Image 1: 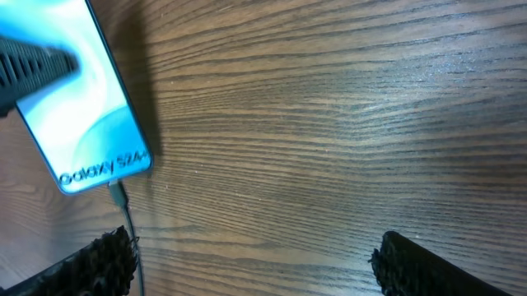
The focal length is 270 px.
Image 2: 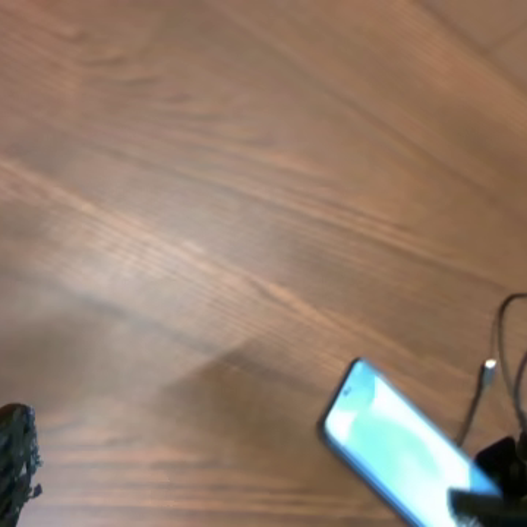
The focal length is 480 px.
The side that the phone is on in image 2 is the right.
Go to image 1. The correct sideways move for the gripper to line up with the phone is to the left.
